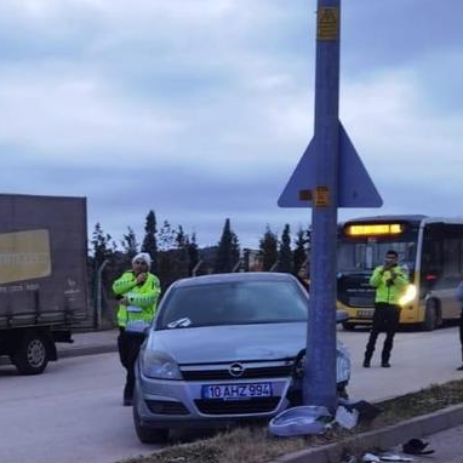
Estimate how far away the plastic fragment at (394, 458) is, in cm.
819.5
